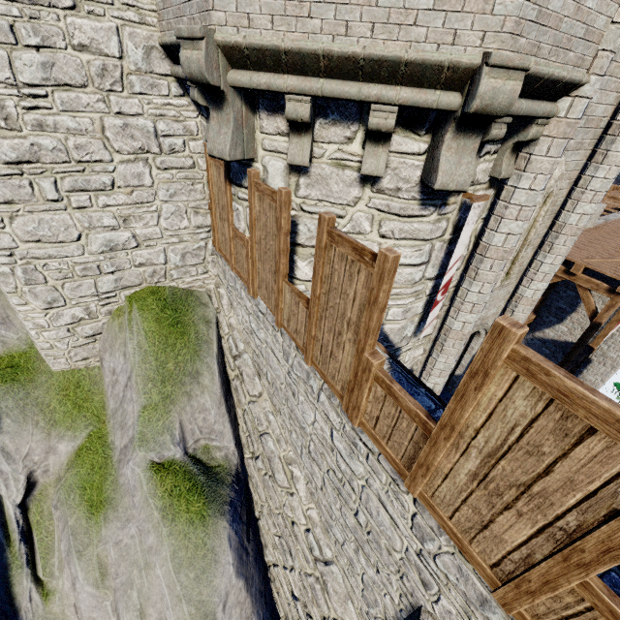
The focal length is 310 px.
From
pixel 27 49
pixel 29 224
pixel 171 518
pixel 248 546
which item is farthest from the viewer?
pixel 248 546

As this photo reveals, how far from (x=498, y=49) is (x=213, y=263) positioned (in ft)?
21.0

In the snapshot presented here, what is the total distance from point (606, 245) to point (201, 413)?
15526mm

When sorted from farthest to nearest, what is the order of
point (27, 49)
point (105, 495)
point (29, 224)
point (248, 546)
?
point (248, 546)
point (105, 495)
point (29, 224)
point (27, 49)

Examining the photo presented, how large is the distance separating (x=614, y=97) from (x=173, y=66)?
7822 millimetres

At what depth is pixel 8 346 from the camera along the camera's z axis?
7.19 meters

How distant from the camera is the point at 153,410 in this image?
21.0 ft

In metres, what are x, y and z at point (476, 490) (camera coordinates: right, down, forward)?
(1.34, 1.46, 2.51)

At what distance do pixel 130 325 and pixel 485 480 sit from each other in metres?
6.86

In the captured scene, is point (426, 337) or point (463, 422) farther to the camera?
point (426, 337)

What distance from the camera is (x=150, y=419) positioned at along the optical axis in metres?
6.34

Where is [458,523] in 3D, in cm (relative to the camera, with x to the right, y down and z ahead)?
(133, 192, 278)

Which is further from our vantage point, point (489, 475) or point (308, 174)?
point (308, 174)

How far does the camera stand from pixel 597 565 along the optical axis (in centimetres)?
182

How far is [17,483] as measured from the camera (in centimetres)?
662

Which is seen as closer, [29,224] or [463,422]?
[463,422]

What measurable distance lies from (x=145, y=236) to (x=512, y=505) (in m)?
7.13

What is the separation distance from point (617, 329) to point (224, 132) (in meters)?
17.1

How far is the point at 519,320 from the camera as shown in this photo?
27.7ft

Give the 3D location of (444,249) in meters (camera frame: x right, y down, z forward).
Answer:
(2.36, -1.06, 5.45)

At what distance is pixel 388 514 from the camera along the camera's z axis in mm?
3791

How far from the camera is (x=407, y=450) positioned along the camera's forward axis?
313 centimetres

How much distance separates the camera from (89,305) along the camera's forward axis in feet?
21.8
